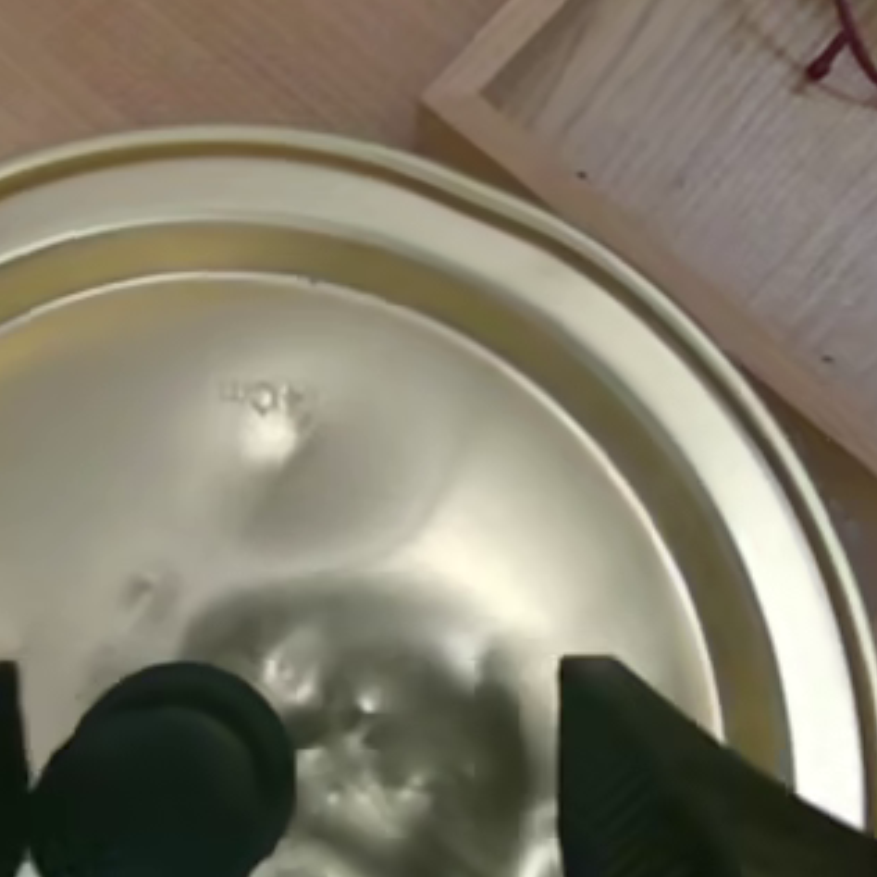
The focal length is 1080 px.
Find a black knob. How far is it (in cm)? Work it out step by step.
Position in the image: (162, 795)
Opposite edges: (75, 734), (252, 873)
Size in pixels = √((252 - 75)² + (873 - 734)²) = 225 px
Actual size ≈ 2.3 cm
Depth = focal length × actual size / size in pixels = 1080 × 2.3 / 225 = 11.0 cm
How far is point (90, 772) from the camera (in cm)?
10.7
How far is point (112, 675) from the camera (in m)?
0.14
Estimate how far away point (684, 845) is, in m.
0.08
